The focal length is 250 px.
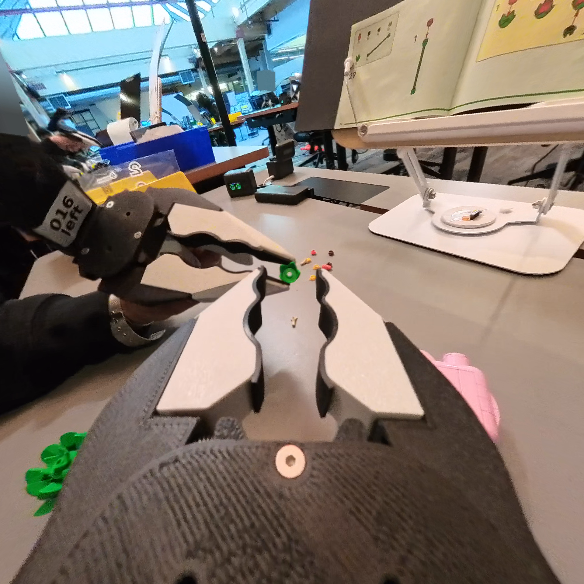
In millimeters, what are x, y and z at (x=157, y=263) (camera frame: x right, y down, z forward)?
(-95, -20, 172)

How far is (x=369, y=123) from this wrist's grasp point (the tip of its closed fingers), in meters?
0.22

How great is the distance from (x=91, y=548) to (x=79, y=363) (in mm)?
325

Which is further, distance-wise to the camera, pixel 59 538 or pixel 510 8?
pixel 510 8

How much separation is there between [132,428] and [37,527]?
0.21m

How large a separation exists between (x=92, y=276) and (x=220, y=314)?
142 mm

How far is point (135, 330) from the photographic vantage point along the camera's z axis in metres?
0.29

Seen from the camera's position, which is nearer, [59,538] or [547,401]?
[59,538]

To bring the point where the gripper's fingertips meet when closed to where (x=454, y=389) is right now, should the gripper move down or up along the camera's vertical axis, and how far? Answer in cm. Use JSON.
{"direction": "down", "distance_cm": 4.2}

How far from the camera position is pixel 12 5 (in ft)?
13.03

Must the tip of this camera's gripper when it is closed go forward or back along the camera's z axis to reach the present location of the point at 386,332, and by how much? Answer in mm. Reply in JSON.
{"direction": "back", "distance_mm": 65}

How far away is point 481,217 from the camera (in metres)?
0.33

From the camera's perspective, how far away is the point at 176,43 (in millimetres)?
4852

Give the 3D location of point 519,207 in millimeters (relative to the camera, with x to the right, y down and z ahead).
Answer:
(308, -114, 332)

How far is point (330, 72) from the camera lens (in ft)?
1.03

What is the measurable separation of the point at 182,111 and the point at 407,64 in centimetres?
564.6

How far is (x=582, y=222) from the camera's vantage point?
28.7 cm

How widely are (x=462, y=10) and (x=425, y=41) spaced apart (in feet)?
0.09

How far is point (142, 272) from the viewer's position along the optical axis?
172 mm

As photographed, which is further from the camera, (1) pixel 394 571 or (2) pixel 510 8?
(2) pixel 510 8

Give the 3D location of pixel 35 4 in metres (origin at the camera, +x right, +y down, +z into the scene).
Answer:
(-4.257, -4.766, 4.061)

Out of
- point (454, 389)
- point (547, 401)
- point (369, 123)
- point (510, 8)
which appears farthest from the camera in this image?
point (369, 123)

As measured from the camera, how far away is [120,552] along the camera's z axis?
0.128ft

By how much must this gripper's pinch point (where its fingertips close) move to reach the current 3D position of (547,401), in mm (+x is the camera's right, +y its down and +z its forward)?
(167, 86, 8)

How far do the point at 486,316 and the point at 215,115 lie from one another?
537.7 centimetres

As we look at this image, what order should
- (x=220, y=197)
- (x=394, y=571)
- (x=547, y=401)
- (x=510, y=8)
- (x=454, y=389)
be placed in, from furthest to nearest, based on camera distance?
(x=220, y=197) > (x=510, y=8) > (x=547, y=401) > (x=454, y=389) > (x=394, y=571)

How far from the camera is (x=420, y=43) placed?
0.23 metres
